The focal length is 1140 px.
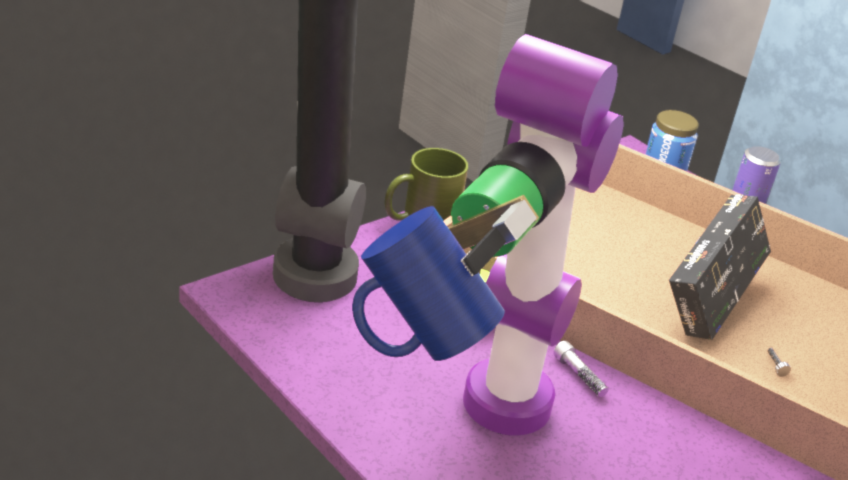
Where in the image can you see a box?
[720,266]

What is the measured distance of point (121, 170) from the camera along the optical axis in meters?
3.397

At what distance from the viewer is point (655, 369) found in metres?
1.388

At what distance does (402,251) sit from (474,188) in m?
0.134

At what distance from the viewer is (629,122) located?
160.33 inches

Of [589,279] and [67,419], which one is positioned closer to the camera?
[589,279]

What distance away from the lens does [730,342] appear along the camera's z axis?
4.899 feet

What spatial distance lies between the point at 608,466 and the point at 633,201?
1.918 feet

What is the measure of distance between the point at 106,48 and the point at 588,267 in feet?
9.453

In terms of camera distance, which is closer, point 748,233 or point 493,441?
point 493,441

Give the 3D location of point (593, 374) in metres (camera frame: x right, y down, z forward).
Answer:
(0.205, 0.162, 1.380)

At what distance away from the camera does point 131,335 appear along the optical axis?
109.92 inches

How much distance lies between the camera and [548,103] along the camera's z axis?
1014 mm

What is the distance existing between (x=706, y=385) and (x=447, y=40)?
229.5 cm

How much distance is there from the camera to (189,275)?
9.903ft

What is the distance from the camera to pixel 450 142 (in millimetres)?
3624

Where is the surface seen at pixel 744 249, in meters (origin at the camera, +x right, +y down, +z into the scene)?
(0.424, 0.013, 1.512)

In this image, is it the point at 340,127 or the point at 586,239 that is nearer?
the point at 340,127
